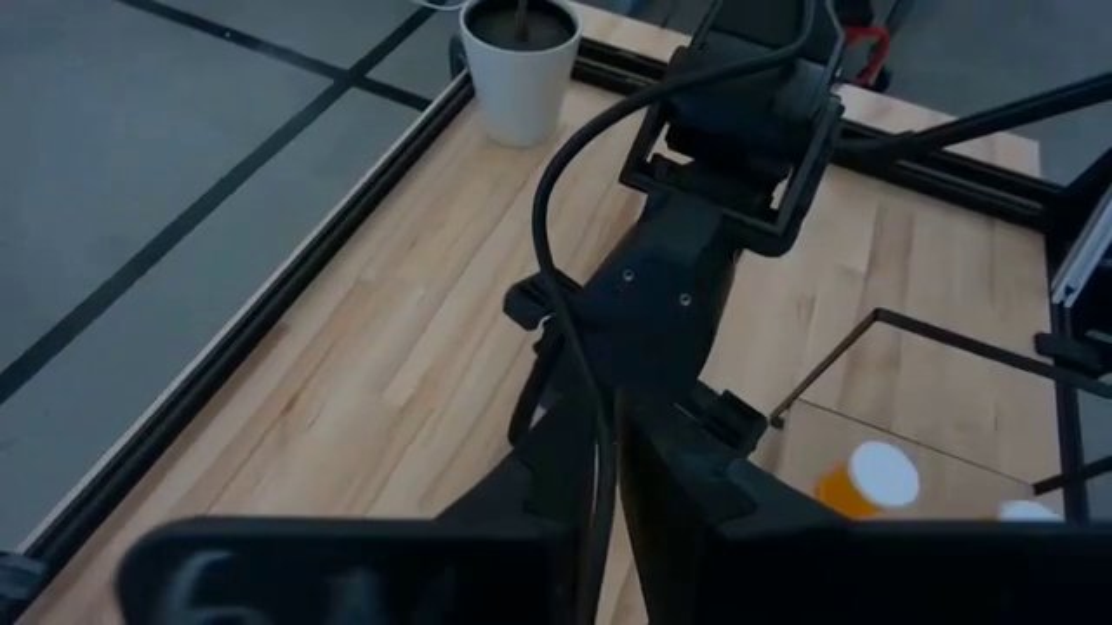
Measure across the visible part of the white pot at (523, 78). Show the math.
Actual size ≈ 11.0 cm
Edge pixels: (471, 73), (570, 73)
Size in the image = 570 − 471 = 99 px
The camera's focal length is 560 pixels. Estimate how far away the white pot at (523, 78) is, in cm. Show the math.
Distance from the camera = focal length × actual size / size in the image = 560 × 11.0 / 99 = 62.2 cm
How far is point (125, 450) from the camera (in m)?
0.449
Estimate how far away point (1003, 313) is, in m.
0.612
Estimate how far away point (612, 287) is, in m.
0.234
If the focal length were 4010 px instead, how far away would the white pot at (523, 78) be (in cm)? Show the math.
Distance from the camera = focal length × actual size / size in the image = 4010 × 11.0 / 99 = 445.6 cm
